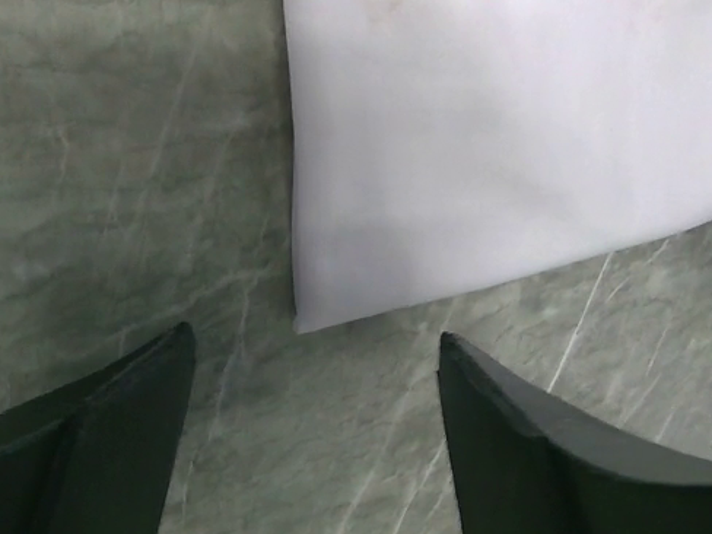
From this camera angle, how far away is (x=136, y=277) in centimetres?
13.9

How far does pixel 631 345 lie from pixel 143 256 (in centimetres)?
23.8

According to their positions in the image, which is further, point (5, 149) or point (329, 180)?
point (329, 180)

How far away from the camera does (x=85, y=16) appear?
0.117 meters

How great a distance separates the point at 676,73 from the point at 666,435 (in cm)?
21.6

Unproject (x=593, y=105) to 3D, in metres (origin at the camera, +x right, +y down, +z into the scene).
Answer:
(0.081, -0.055, 0.199)

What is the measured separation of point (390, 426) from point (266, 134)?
114 millimetres

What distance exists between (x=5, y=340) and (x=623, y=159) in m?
0.209

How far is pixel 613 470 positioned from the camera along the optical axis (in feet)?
0.203

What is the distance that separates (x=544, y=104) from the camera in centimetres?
18.8

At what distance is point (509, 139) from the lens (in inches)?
7.32

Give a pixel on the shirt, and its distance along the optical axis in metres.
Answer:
(528,113), 0.186 metres

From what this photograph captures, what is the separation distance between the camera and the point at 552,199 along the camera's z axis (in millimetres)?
203

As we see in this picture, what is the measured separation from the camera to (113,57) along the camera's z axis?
0.402 feet

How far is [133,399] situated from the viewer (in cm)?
10.4

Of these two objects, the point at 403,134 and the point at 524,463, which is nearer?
the point at 524,463

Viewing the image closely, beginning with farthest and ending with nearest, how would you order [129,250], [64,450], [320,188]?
[320,188]
[129,250]
[64,450]

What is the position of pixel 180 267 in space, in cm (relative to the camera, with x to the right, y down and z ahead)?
(-4.5, 0.0, 14.5)
